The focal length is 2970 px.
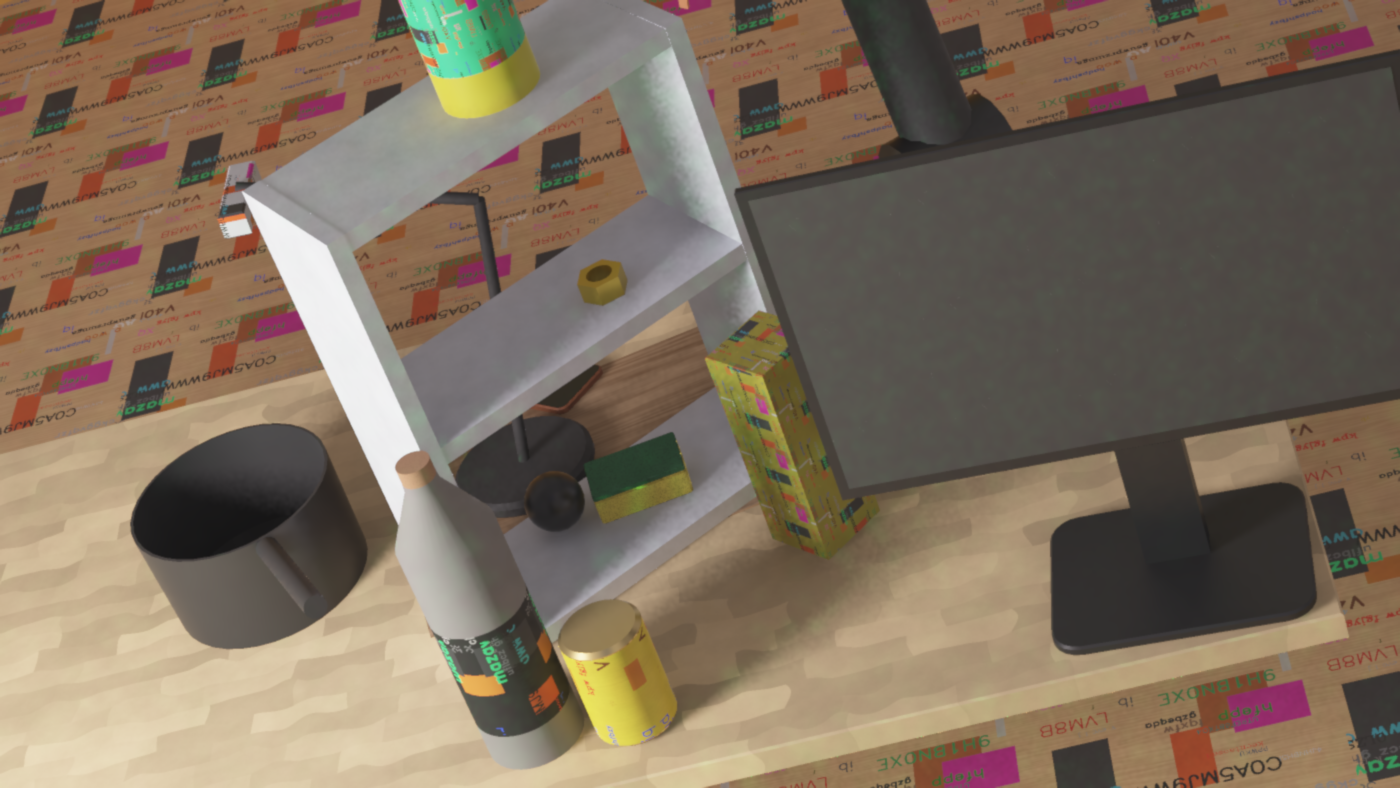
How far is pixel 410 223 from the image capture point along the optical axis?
15.099ft

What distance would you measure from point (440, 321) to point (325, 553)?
1580mm

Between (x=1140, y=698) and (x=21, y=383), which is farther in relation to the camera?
(x=21, y=383)

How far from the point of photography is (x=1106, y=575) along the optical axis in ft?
8.231

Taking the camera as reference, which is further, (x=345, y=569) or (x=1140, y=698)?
(x=1140, y=698)

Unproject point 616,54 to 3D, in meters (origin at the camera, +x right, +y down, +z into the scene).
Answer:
(-0.070, -0.286, 2.502)

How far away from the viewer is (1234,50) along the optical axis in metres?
4.285

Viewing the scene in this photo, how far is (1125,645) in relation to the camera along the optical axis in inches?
96.13

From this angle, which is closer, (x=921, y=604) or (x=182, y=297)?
(x=921, y=604)

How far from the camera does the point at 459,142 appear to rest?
246.3 centimetres

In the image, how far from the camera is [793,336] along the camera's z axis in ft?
7.803

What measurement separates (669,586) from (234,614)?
420 mm

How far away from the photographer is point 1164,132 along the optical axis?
7.323 feet

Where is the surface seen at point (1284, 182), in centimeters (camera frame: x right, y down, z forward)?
(44.3, -16.0, 225.0)

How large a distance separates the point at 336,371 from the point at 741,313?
0.387m

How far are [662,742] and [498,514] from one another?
0.394 metres

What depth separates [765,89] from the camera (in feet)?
15.091
